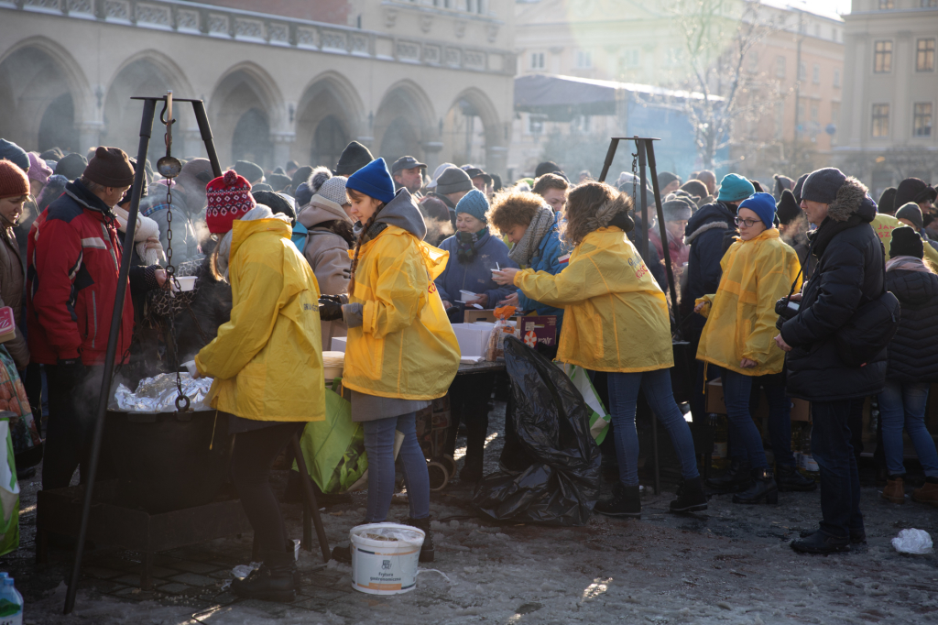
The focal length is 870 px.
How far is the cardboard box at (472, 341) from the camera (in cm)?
503.9
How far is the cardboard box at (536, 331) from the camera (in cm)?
509.0
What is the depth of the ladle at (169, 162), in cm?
380.7
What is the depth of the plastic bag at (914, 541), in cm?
438.3
